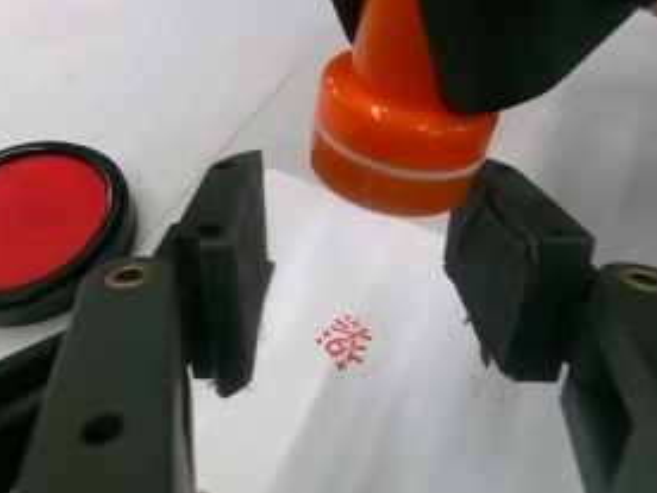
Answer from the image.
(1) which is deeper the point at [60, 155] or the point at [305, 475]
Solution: the point at [60, 155]
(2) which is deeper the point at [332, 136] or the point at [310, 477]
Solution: the point at [310, 477]
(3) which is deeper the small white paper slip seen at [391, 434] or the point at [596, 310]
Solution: the small white paper slip seen at [391, 434]
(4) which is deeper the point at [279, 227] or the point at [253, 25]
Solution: the point at [253, 25]
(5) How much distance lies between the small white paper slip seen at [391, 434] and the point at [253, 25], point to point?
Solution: 19.8 centimetres
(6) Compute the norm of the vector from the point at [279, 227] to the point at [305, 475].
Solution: 8.1 centimetres
